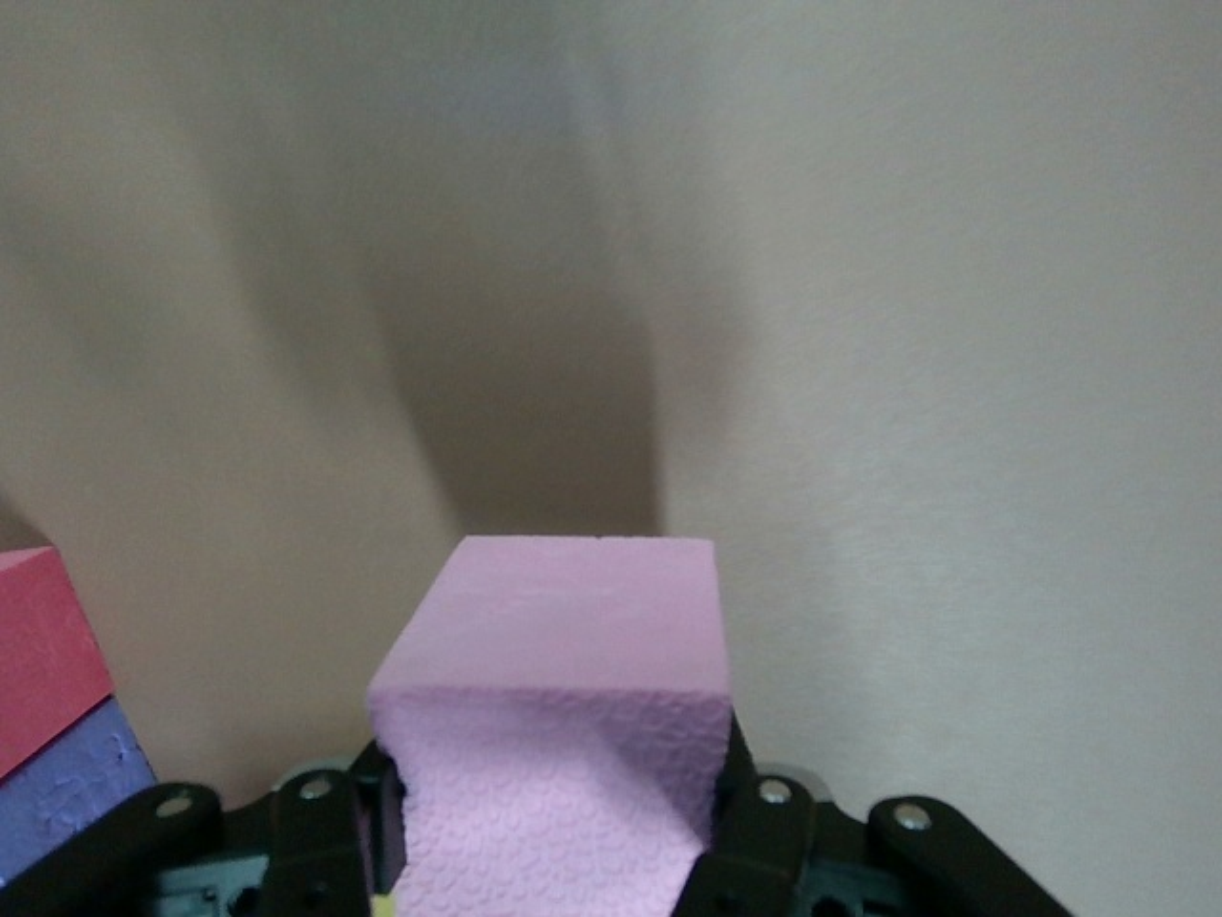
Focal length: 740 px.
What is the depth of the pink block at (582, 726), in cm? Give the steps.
Real size ~ 5.8 cm
Edges: (375, 726), (728, 726)
Apparent size = 728 - 375 = 353 px
Distance from the camera = focal length * real size / apparent size = 740 * 5.8 / 353 = 12.2 cm
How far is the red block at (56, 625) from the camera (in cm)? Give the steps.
Real size ~ 6.4 cm
Edges: (56, 551), (56, 736)
Apparent size = 736 - 551 = 185 px
Distance from the camera = focal length * real size / apparent size = 740 * 6.4 / 185 = 25.6 cm
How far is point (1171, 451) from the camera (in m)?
0.205
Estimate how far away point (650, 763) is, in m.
0.122
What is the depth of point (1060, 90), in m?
0.184
